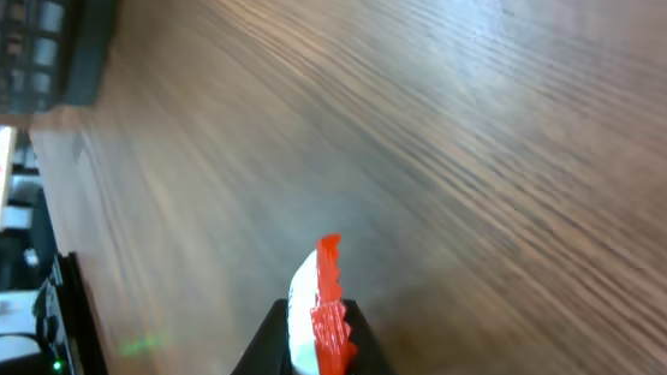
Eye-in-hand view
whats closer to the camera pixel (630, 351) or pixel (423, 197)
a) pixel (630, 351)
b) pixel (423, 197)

a)

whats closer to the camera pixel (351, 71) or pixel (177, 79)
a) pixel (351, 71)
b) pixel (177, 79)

a)

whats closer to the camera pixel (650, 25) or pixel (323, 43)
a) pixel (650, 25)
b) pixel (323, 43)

a)

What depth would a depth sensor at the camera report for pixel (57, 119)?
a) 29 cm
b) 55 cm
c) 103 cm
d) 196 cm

b)

